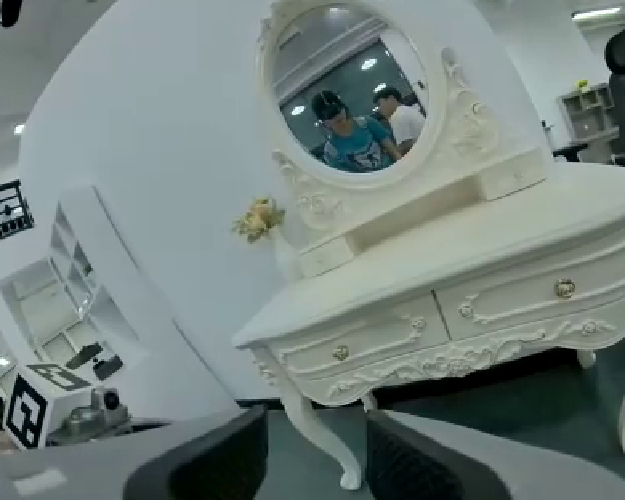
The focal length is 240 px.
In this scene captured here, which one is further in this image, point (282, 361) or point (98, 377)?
point (98, 377)

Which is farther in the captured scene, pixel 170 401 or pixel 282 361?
pixel 170 401

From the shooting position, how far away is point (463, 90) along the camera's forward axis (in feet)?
1.801

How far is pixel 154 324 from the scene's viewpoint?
51.75 inches

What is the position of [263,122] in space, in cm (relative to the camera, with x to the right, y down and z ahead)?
(-16.0, -42.4, 77.8)

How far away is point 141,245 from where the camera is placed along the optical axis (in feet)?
4.181

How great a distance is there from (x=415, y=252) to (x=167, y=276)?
4.311ft

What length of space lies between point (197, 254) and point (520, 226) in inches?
46.53

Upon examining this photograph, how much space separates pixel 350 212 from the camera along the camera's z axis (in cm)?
76.3

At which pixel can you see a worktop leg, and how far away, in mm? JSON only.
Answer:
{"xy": [326, 446], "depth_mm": 621}

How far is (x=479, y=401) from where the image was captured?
29.33 inches

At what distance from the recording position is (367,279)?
476mm

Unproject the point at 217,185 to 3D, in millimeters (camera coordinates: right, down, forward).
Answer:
(-377, -265, 945)

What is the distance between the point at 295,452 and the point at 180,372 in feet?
2.901

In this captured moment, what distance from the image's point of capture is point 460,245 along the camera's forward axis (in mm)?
385

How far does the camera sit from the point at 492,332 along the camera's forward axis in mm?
350

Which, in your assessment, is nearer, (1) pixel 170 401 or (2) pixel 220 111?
(2) pixel 220 111

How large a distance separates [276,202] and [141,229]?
90.6 centimetres
